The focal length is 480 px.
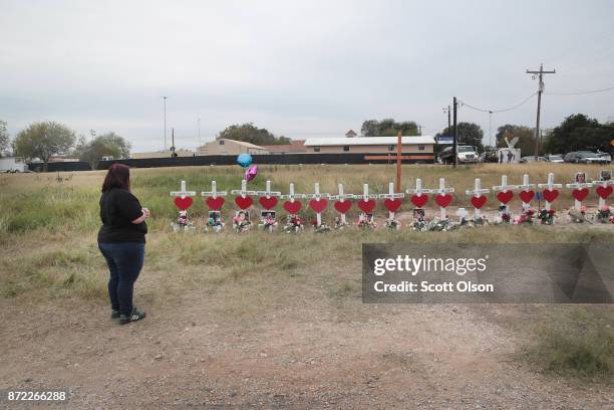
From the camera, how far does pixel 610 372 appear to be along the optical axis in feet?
10.3

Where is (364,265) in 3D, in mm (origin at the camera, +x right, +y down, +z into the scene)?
(754, 793, 6242)

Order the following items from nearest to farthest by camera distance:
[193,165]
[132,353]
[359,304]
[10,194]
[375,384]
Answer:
[375,384]
[132,353]
[359,304]
[10,194]
[193,165]

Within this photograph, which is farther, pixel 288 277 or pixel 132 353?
pixel 288 277

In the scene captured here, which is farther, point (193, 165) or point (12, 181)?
point (193, 165)

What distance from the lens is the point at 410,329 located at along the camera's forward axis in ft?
13.4

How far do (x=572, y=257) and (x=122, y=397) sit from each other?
226 inches

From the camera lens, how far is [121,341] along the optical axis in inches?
158

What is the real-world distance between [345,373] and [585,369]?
1.60 metres

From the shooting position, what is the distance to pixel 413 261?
6.37m

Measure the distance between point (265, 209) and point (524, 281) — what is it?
511 centimetres

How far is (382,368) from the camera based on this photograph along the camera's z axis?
11.0 ft

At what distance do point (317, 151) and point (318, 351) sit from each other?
194ft

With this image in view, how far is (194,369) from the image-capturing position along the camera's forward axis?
3400 mm

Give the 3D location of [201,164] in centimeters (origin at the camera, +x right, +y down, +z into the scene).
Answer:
(-862, -331, 3888)

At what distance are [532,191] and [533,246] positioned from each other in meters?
2.71

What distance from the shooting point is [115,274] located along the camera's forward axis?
14.8ft

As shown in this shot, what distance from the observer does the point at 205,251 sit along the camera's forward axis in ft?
22.7

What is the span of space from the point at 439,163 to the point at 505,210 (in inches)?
1231

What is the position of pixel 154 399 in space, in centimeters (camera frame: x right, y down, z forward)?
(-96, 122, 299)

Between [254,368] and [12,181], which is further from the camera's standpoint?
[12,181]

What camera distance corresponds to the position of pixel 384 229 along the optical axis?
865cm

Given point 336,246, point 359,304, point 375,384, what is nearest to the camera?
point 375,384
